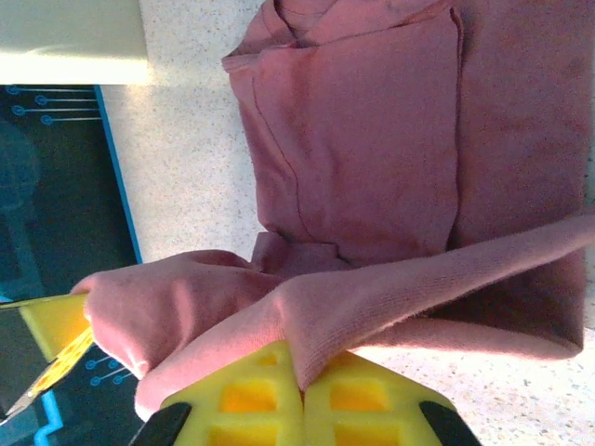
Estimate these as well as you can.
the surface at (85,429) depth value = 71 cm
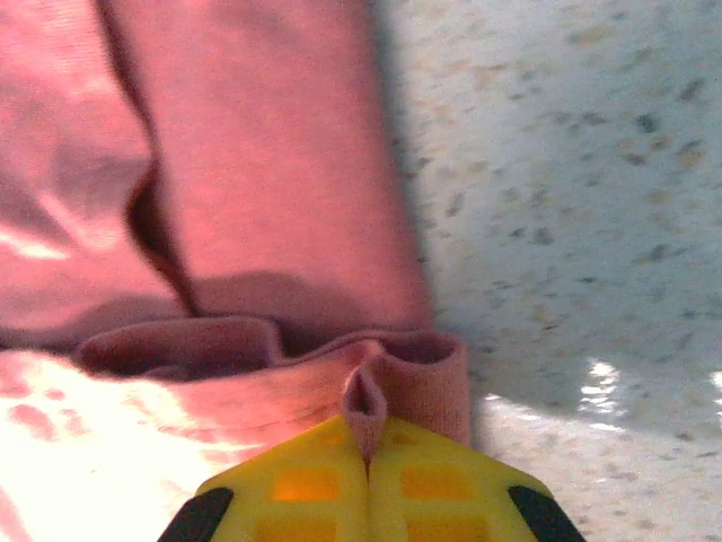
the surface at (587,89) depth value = 7 cm
